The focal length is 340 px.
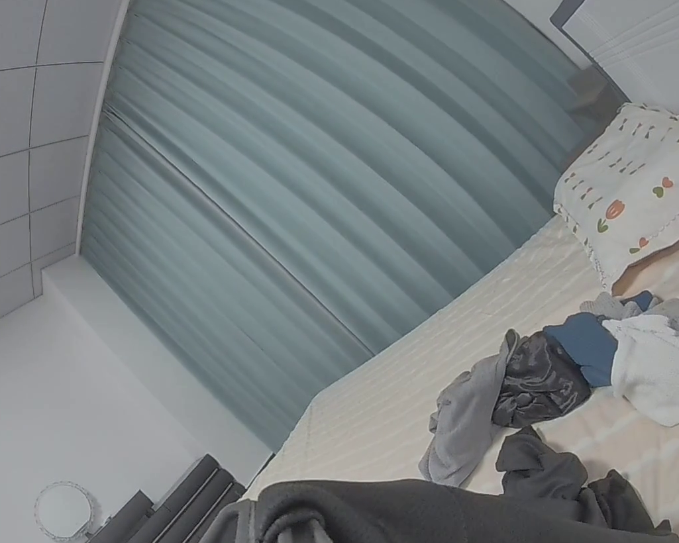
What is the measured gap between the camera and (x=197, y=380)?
2.888m

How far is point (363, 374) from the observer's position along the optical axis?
1.576 meters

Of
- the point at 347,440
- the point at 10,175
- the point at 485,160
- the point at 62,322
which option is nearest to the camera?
the point at 347,440

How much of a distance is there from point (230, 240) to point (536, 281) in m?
1.740

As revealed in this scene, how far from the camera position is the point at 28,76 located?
137.7 centimetres

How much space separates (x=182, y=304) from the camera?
8.446 feet

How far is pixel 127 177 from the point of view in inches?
88.11

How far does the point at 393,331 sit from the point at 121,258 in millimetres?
2370

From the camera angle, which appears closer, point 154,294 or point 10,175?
point 10,175

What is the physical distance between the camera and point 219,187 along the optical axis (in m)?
2.002

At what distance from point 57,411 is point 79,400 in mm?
234

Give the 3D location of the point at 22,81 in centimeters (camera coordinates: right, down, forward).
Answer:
(-173.8, -123.0, 135.0)

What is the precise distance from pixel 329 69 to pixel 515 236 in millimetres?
1123

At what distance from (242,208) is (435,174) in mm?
1095

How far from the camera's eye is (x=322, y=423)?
1.423 metres

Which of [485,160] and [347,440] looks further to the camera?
[485,160]

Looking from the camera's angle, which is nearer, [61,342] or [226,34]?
[226,34]

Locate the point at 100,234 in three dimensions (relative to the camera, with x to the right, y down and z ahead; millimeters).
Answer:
(-2140, -406, 2650)

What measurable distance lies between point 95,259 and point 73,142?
4.190 feet

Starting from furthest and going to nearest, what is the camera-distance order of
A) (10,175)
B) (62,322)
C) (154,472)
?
(62,322) → (154,472) → (10,175)

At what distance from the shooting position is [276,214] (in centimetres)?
194.8

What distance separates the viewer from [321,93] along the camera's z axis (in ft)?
5.242

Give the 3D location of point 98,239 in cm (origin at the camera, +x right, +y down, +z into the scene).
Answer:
(-219.1, -36.9, 268.1)
